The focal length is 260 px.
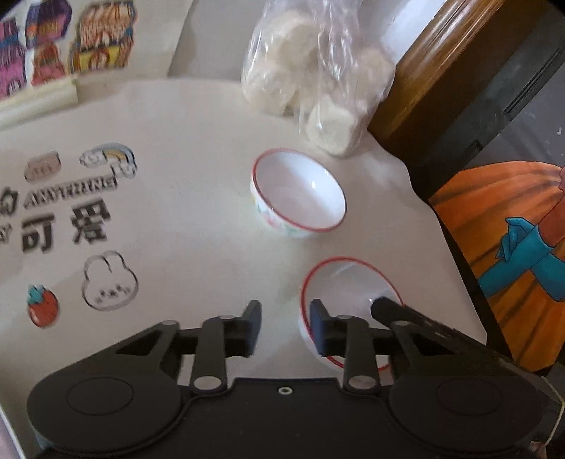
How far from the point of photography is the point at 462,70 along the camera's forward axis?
311 mm

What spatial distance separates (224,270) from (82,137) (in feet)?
0.637

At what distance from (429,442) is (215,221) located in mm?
199

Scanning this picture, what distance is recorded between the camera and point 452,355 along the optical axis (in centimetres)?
6.4

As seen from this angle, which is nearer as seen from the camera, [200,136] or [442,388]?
[442,388]

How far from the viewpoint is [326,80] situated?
0.818 ft

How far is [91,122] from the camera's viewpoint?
0.195 metres

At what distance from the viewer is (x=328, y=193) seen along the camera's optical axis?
0.242 metres

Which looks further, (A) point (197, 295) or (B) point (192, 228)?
(B) point (192, 228)

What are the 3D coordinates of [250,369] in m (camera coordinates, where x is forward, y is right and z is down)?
(0.159, -0.023, 0.083)

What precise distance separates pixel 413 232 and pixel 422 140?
29.6 centimetres

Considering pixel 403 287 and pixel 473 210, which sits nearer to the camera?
pixel 403 287

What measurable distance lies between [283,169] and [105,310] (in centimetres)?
18.9

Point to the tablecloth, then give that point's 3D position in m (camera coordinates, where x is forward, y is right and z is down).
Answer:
(197,225), at (0.198, -0.068, -0.014)

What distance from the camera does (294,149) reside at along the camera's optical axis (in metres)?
0.305

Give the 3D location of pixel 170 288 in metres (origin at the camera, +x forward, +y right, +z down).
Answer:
(0.165, -0.077, 0.030)

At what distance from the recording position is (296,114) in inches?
12.89

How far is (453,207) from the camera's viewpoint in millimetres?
562
